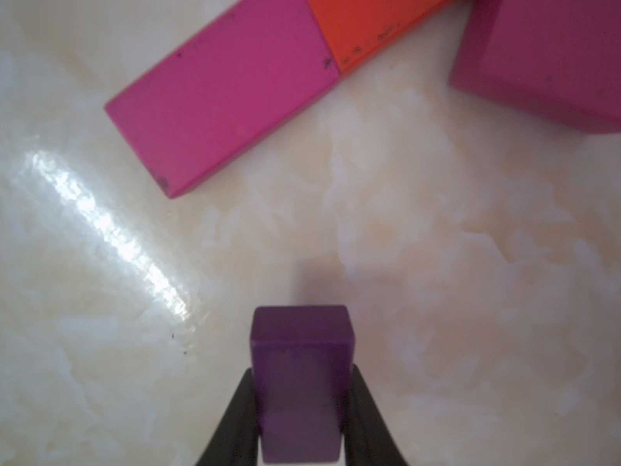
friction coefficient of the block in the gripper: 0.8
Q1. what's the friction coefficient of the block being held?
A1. it's 0.8

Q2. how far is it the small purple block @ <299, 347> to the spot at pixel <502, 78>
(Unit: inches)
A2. 3.6 inches

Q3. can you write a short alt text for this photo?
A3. a gripper holds a purple block above a glossy surface, with pink and orange blocks nearby.

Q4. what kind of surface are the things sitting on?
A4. they're on a shiny, cream-coloured surface with a marble-like pattern.

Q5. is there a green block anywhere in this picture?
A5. no, there's no green block in view.

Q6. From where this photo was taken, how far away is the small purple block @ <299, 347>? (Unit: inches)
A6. 2.7 inches

